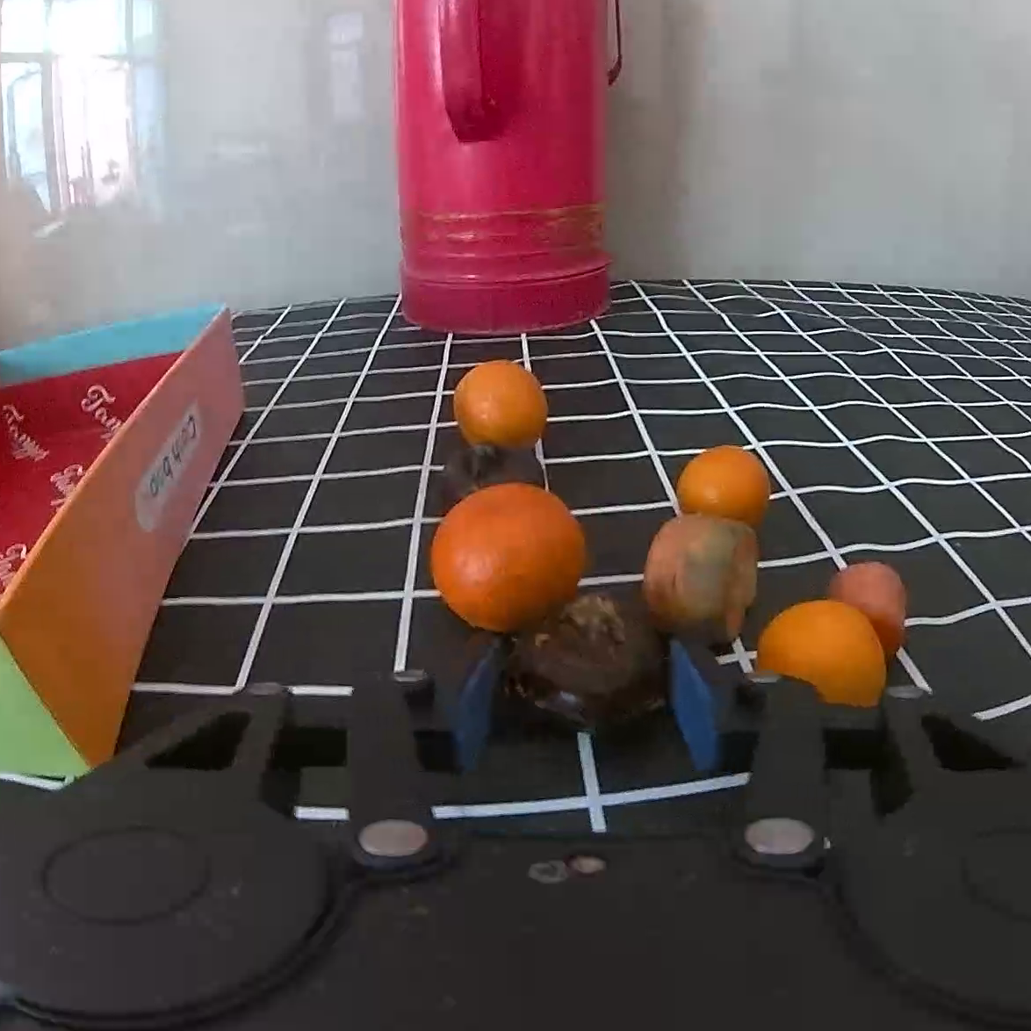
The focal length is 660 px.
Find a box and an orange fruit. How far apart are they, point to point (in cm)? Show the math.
Box: at (61, 468), depth ~ 25.0 cm
Orange fruit: at (509, 551), depth ~ 16.4 cm
Offset in the image plane ~ 24.9 cm
Depth offset = 25.0 - 16.4 = 8.6 cm
Total distance = sqrt(offset in the image plane**2 + depth offset**2) = sqrt(24.9**2 + 8.6**2) = 26.3 cm
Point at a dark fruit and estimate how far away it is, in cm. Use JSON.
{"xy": [593, 666], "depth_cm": 13.5}
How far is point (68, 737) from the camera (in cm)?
11.0
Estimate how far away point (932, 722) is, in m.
0.082
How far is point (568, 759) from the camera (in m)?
0.143
